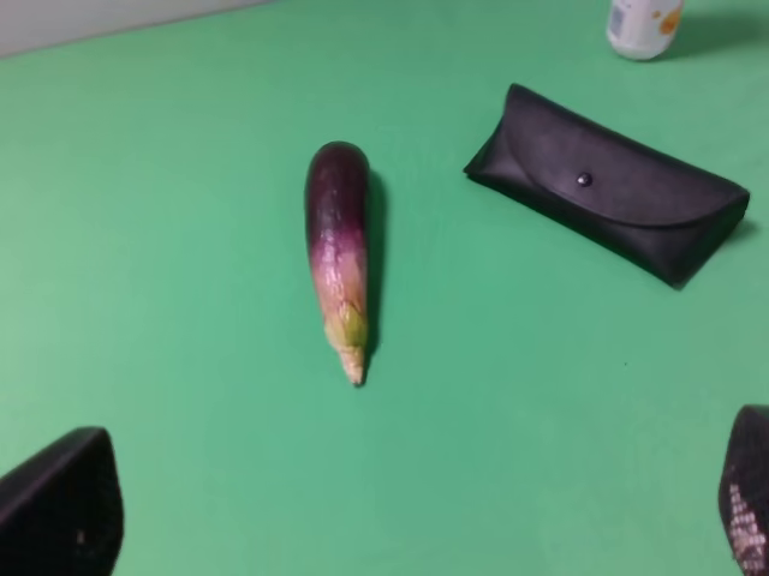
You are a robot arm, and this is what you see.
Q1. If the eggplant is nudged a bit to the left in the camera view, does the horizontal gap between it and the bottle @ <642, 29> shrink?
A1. no

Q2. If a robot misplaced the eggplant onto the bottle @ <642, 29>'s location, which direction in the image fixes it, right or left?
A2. left

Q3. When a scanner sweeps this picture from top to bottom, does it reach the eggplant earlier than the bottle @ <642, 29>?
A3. no

